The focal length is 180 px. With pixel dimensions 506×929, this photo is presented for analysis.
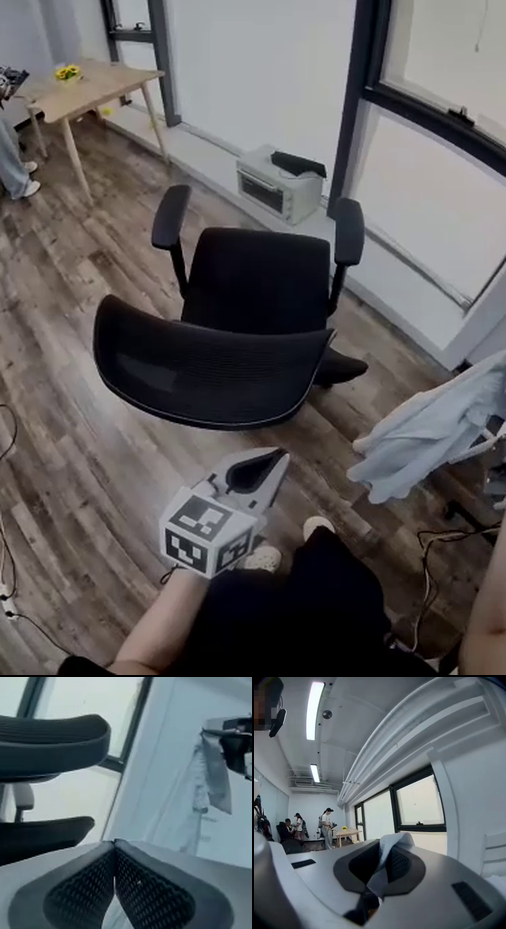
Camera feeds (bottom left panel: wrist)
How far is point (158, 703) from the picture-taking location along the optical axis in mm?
1000

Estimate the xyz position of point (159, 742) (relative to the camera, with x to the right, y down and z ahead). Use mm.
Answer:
(213, -364, 1090)

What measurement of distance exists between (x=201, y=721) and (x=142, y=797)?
618mm

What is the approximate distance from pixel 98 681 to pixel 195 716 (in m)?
0.775

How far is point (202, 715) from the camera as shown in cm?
106.2

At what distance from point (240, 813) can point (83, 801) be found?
1.166m

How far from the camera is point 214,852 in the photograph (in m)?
1.324

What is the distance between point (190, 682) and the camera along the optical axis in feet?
3.263

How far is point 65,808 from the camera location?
147.6 cm

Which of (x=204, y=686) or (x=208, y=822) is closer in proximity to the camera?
(x=204, y=686)

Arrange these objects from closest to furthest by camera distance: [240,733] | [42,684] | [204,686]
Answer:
[240,733] < [204,686] < [42,684]

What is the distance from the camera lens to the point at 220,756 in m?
0.339

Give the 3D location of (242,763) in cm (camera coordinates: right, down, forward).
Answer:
(22.2, -6.4, 31.9)

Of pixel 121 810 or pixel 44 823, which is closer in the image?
pixel 44 823

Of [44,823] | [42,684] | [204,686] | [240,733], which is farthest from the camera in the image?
[42,684]

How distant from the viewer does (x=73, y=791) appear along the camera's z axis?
4.713 feet

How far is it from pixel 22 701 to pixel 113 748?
802mm

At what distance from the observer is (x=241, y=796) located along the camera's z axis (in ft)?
4.024

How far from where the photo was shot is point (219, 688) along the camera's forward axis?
101.9cm

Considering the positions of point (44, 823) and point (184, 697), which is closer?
point (44, 823)

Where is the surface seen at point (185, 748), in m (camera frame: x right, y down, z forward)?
(0.380, -0.329, 1.113)

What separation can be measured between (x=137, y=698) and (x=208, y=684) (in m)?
0.527

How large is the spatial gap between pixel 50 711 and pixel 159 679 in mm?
863
